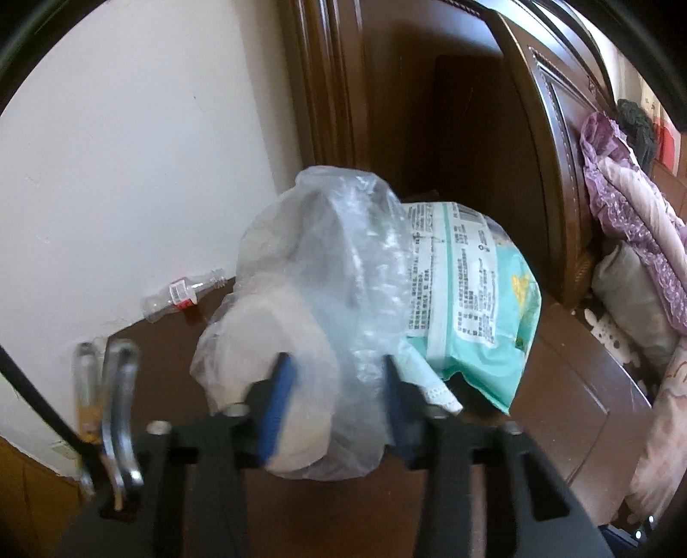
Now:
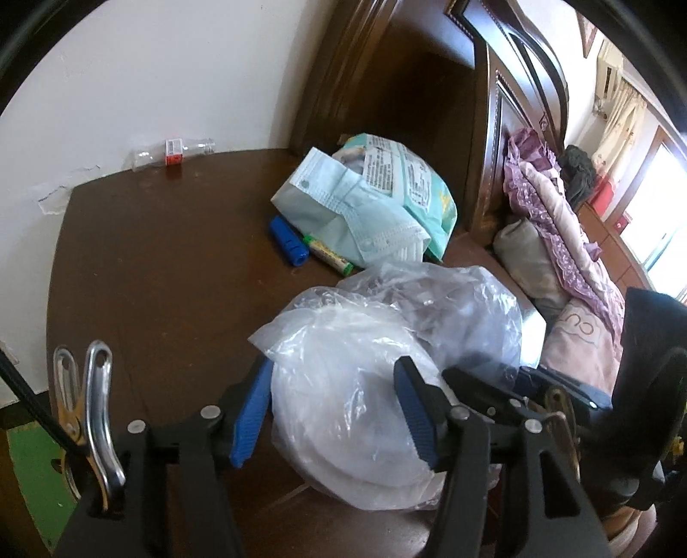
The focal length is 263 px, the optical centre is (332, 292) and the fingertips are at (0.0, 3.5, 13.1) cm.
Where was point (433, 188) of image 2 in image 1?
[501, 279]
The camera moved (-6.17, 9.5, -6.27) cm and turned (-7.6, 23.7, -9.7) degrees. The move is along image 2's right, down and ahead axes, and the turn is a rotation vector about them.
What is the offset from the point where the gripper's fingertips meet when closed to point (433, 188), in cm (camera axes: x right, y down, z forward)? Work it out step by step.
Same point in image 1: (501, 279)
Lens distortion: too large to triangulate
Estimated depth ≈ 25.8 cm
Right of the camera ≈ 11.0 cm
Down from the camera ≈ -11.4 cm
From the fingertips = (right, down, depth) - fingertips = (11.0, -11.4, 25.8) - (0.0, 3.5, 13.1) = (11.0, -14.9, 12.7) cm
Between the fingers? no
